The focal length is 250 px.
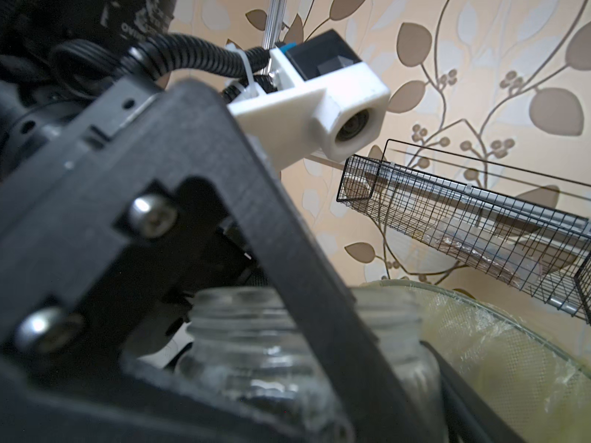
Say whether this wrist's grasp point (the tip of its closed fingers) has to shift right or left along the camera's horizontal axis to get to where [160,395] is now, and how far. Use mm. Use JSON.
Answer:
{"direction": "left", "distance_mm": 39}

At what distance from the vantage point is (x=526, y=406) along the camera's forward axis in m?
0.28

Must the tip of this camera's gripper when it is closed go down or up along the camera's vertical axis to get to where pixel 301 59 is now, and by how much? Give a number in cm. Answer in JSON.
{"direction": "up", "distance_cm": 11.8}

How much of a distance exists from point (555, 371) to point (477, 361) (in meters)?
0.08

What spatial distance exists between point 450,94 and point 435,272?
34.7 cm

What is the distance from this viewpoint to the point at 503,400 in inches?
12.09

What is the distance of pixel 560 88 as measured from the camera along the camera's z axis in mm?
387

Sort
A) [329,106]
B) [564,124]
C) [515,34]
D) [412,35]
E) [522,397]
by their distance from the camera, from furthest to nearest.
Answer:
[412,35], [515,34], [564,124], [522,397], [329,106]

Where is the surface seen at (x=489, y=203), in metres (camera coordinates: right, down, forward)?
(0.349, -0.030, 0.432)

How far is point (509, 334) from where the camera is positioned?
0.32 meters

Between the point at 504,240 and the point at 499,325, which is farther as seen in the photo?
the point at 504,240

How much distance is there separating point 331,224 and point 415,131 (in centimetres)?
30.0

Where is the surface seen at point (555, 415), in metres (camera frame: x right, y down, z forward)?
(0.274, 0.191, 0.253)

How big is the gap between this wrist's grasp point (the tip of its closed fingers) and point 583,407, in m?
0.34

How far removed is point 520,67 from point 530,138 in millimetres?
122

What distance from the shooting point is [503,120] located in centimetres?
43.8

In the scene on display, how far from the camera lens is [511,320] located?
1.039ft

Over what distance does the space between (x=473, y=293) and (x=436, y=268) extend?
7.7 cm

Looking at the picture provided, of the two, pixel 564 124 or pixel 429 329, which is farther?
pixel 564 124

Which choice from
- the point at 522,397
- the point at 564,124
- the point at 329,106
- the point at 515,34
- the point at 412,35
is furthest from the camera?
the point at 412,35

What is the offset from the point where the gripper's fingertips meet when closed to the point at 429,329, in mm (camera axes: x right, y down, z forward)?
(191, 98, 262)

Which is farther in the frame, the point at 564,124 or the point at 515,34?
the point at 515,34

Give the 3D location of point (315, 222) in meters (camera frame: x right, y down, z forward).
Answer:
(0.062, 0.001, 0.737)

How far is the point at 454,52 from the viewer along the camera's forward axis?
484 mm

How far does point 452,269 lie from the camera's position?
502 millimetres

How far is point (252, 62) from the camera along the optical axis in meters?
0.12

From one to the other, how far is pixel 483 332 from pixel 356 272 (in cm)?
33.5
